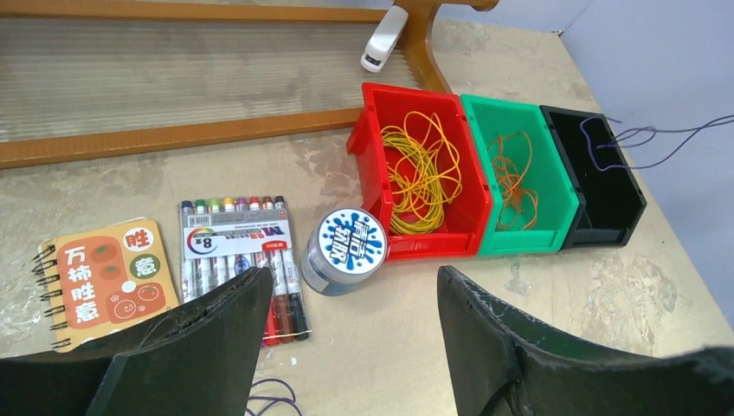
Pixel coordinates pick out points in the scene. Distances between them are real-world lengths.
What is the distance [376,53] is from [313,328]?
0.33 metres

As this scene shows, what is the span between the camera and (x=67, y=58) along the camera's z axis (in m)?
0.37

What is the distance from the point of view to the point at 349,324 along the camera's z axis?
0.35m

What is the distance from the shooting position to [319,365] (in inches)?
12.98

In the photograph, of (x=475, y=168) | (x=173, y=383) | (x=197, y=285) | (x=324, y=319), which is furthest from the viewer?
(x=475, y=168)

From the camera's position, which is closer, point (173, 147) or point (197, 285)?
point (197, 285)

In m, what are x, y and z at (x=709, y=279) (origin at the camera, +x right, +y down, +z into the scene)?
(0.525, 0.106, 0.574)

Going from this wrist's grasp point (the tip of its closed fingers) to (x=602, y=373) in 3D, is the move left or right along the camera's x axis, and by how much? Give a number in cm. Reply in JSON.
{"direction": "right", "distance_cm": 3.6}

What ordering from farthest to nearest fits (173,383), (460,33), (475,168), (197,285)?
(460,33) > (475,168) > (197,285) > (173,383)

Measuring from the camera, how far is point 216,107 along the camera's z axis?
15.89 inches

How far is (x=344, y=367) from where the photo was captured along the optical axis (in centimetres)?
33.6

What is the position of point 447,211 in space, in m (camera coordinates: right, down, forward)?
(0.088, 0.000, 0.433)

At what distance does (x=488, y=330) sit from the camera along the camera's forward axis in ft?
0.28

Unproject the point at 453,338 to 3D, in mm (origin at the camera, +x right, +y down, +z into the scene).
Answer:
(26, 41, 120)

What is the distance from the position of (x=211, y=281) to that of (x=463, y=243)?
24.6 cm

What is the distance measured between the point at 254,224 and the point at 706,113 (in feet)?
2.24

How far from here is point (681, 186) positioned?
604 millimetres

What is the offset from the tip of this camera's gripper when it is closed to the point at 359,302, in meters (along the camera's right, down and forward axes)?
(-0.005, 0.065, 0.218)

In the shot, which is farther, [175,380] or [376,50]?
[376,50]

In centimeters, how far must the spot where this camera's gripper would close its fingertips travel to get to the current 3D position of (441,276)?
3.4

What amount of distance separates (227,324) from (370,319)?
0.27 metres

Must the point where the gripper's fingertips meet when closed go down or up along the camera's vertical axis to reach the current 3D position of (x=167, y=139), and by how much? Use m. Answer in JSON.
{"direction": "up", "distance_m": 0.092}

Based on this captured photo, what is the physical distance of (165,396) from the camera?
0.235 ft

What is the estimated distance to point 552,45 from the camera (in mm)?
714

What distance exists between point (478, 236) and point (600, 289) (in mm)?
225

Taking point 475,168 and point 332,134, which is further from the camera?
point 332,134

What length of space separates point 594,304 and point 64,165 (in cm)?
59.5
